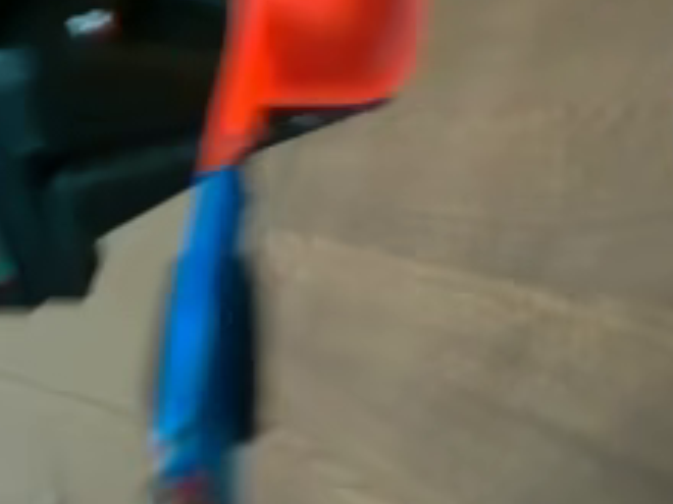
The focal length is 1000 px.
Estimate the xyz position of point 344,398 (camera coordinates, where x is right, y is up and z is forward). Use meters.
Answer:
(0.008, -0.110, 0.772)

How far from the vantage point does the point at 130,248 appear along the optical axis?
983 millimetres

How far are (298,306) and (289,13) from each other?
2.371ft

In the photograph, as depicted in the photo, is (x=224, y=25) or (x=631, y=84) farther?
(x=631, y=84)

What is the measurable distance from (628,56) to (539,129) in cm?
8.4

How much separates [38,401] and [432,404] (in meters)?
0.474

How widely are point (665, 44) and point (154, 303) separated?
618mm

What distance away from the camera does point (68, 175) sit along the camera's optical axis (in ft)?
0.691

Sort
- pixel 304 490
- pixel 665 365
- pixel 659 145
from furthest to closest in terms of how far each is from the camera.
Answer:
pixel 304 490 > pixel 659 145 > pixel 665 365

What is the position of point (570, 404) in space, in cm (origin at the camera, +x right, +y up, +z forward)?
(12.7, -8.1, 53.6)

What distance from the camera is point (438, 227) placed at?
726mm

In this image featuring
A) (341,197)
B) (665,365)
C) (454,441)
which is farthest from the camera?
(341,197)

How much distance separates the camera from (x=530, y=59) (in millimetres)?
685

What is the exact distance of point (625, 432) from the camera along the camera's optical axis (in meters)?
0.492

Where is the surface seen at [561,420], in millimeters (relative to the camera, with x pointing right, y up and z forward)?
(122, -90, 538)

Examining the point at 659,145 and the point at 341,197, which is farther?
the point at 341,197

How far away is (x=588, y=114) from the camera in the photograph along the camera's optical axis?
604 mm

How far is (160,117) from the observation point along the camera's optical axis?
205 mm

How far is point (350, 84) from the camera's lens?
19.5 centimetres

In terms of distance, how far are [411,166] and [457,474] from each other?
10.95 inches

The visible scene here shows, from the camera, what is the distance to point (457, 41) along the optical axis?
0.799m

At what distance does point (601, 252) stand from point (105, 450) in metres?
0.630
